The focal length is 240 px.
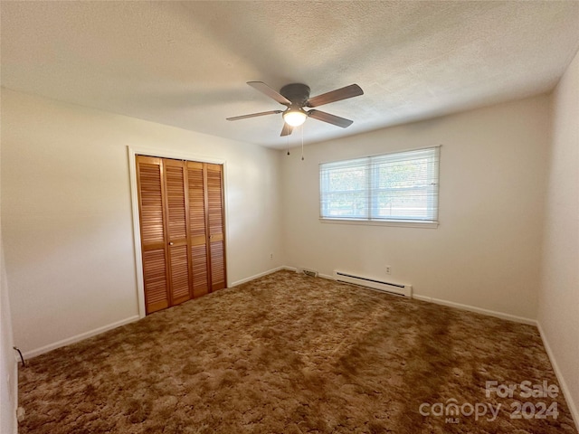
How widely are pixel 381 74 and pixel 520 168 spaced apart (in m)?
1.98

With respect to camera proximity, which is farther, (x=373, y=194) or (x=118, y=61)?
(x=373, y=194)

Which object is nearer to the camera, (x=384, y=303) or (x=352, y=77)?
(x=352, y=77)

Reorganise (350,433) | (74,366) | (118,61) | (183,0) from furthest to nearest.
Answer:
(74,366), (118,61), (350,433), (183,0)

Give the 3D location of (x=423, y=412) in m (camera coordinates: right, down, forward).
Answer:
(0.91, 1.33, 1.60)

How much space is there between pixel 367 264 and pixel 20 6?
13.8 feet

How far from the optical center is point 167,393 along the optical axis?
180cm

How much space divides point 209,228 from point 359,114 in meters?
2.72

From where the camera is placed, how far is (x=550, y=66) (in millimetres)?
1907

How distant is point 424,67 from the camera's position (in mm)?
1910

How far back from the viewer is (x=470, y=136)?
2.87m

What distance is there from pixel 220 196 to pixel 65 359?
8.39ft

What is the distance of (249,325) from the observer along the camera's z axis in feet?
9.14

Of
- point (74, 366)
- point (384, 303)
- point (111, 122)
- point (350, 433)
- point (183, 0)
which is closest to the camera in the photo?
point (183, 0)

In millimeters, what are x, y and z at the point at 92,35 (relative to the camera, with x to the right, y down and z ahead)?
(-1223, -1128, 1468)

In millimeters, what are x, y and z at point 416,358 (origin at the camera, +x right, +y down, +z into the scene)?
(1147, 1278, 2131)

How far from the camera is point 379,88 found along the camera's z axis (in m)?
2.26

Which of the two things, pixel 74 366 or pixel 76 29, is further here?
pixel 74 366

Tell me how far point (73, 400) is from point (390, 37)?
3.42 metres

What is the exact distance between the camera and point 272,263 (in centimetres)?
484

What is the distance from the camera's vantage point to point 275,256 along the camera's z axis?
16.0 feet

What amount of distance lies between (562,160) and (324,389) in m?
2.72

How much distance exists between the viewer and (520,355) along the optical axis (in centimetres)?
213
